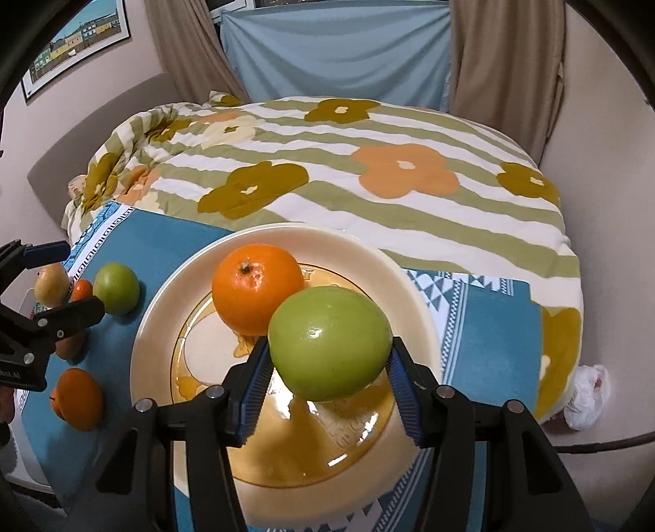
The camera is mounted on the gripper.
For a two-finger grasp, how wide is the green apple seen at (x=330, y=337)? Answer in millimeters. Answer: 48
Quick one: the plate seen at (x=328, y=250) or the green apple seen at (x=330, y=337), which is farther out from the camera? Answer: plate
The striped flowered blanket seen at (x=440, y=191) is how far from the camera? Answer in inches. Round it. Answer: 21
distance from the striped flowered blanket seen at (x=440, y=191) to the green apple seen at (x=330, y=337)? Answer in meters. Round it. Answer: 0.56
